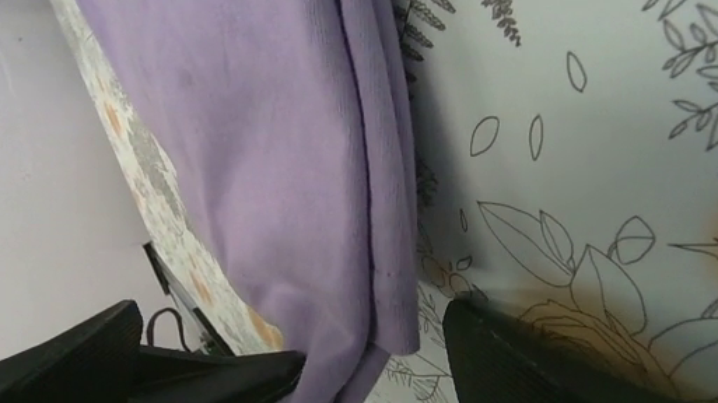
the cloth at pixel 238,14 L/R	left
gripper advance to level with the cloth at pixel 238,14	57 millimeters
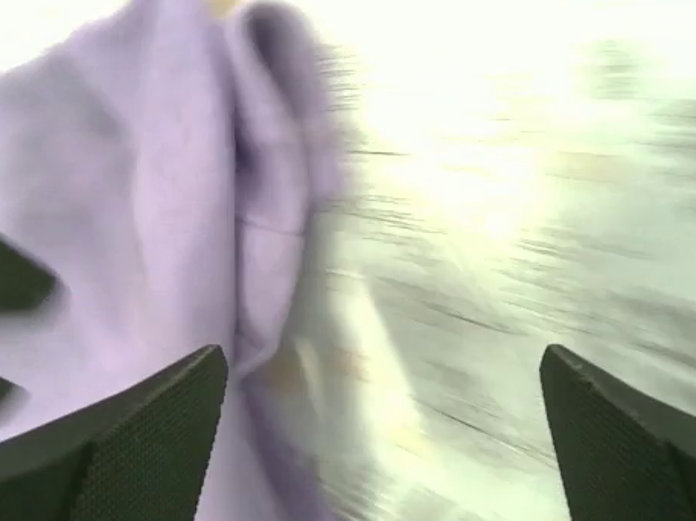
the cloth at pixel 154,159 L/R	left
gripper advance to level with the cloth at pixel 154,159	75 millimeters
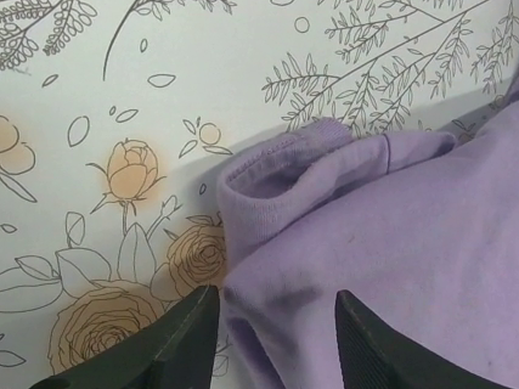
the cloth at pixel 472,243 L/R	right
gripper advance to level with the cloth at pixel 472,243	43 millimeters
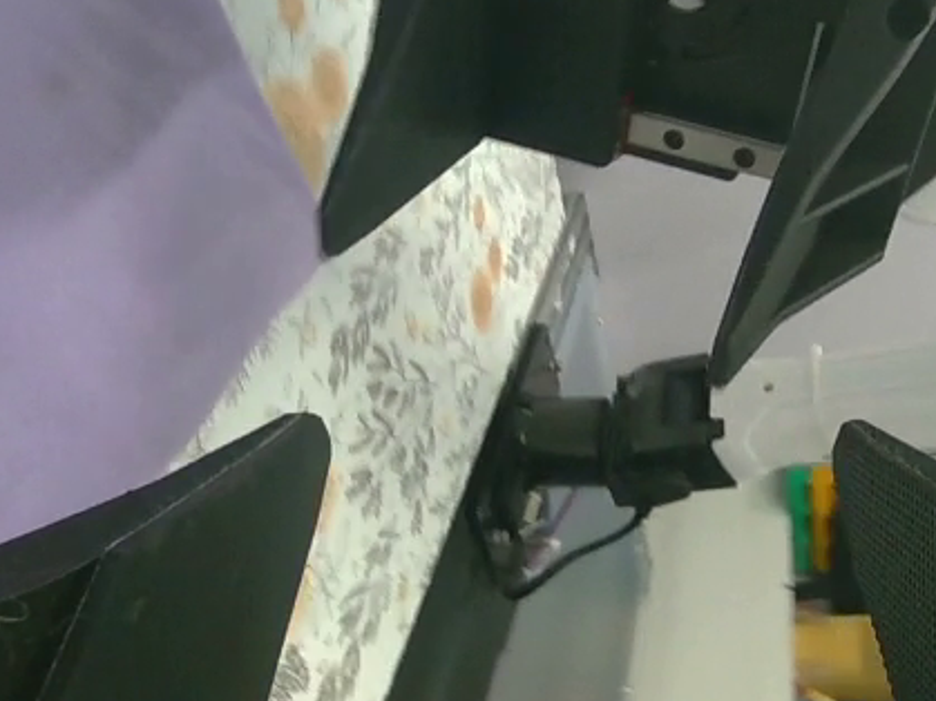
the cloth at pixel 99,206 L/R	left
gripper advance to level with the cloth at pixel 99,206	101 millimeters
